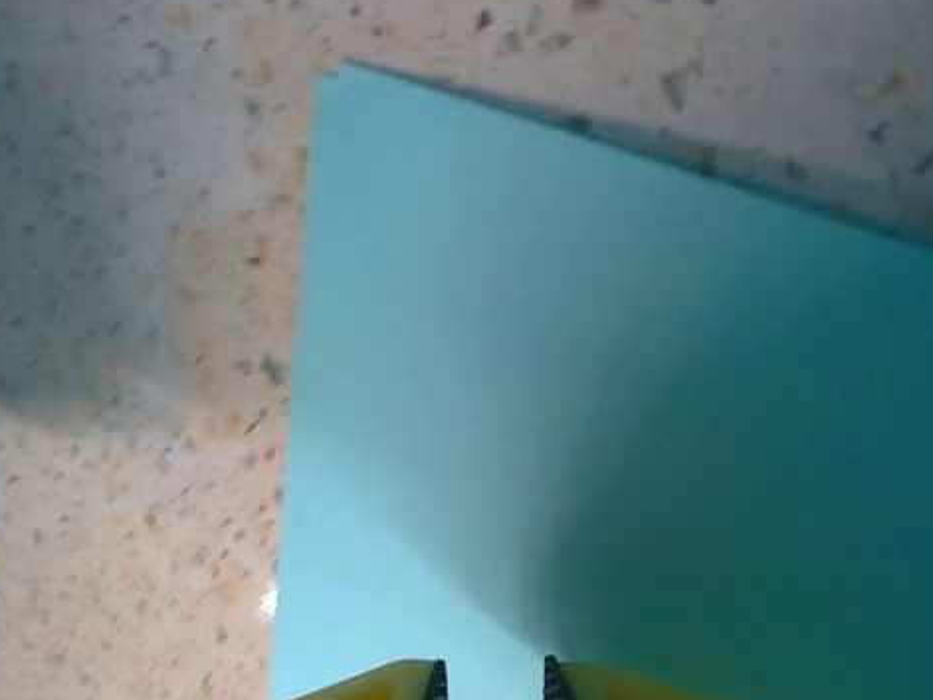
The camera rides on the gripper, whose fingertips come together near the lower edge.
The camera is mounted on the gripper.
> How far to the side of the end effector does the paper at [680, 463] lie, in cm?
2.0 cm right
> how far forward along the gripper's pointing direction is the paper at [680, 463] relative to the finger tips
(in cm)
0.7 cm
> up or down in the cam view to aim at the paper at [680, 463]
Up
